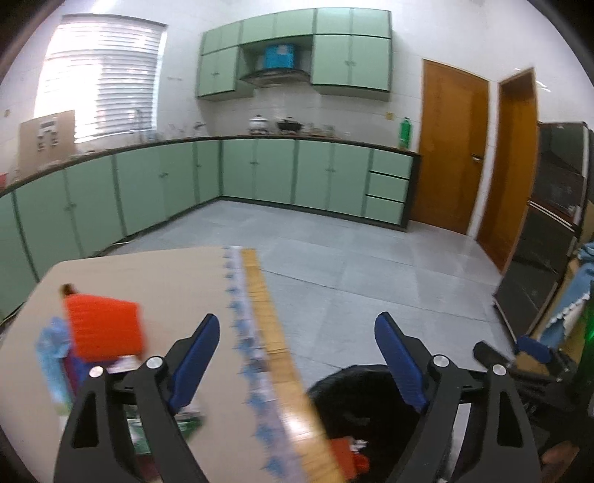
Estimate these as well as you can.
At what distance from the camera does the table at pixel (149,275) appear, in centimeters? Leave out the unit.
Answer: 35.7
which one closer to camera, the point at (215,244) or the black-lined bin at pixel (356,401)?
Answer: black-lined bin at pixel (356,401)
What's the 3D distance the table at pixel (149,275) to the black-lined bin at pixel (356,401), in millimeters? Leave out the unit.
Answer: 535
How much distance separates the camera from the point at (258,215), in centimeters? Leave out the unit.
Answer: 216.9
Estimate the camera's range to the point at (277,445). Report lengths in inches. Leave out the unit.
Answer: 6.0
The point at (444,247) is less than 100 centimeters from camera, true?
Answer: Nope
